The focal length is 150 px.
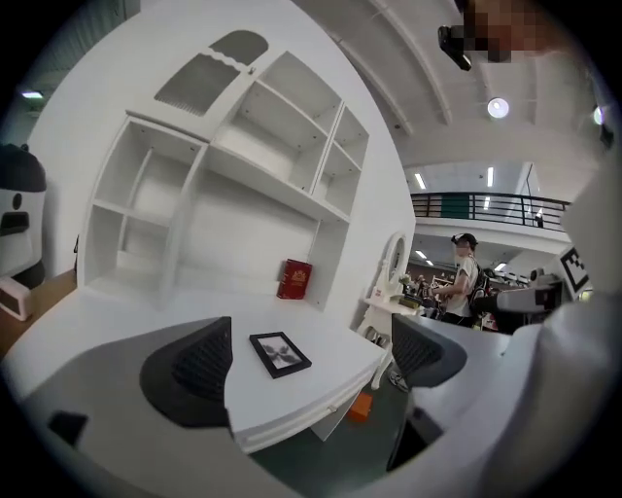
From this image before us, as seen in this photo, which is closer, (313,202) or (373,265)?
(313,202)

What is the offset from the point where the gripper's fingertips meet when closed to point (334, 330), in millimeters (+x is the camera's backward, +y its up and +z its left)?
(-465, -301, -83)

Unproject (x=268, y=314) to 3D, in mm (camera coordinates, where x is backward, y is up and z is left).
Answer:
(-544, -270, 179)

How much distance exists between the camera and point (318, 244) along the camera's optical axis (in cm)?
90.2

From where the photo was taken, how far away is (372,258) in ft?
4.51

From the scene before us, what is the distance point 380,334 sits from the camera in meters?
1.15

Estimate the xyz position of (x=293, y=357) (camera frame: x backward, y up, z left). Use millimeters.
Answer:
(-330, -289, 54)

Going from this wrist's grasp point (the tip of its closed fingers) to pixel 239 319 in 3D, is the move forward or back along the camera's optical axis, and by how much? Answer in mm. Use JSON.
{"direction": "forward", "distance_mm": 325}

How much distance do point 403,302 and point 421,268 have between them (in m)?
5.23

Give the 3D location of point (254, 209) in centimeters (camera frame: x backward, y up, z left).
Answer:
(-71.1, 19.5, 30.5)

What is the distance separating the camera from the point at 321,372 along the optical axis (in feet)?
1.02

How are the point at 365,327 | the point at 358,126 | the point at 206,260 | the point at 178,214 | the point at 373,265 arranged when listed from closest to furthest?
the point at 178,214, the point at 206,260, the point at 358,126, the point at 365,327, the point at 373,265

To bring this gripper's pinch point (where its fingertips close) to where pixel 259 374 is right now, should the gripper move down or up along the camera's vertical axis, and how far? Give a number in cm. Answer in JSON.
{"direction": "down", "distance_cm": 22.3}

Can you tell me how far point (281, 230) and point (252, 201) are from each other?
222 millimetres

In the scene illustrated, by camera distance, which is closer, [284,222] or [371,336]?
[284,222]

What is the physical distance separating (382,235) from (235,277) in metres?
1.38

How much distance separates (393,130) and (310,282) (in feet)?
19.31

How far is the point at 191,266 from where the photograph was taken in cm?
55.9

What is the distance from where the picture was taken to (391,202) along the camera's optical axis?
149.9 cm

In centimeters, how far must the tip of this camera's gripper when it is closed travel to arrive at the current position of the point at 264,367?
30.3

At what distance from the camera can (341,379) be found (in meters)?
0.30

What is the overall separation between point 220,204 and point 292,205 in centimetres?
35.9

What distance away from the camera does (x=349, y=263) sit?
1.16 m

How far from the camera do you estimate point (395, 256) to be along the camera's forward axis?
173.7cm

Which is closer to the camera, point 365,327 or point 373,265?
point 365,327

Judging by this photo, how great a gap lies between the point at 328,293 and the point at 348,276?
1.561 ft

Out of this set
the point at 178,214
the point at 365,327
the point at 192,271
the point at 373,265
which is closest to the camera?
the point at 178,214
